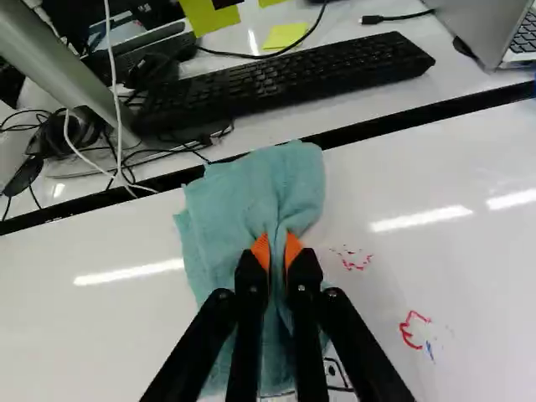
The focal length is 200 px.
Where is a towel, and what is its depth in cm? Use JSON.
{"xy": [244, 197], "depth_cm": 21.2}
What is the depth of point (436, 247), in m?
0.185
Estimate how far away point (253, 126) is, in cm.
30.3
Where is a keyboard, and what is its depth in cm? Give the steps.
Position in the image: (293, 79)
Endpoints: (135, 116), (421, 49)
Size in the image = sqrt((421 - 135)^2 + (116 - 49)^2) = 294 px
True size: about 43.7 cm
Distance = focal length * true size / size in the image = 200 * 43.7 / 294 = 29.7 cm
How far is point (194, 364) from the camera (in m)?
0.090
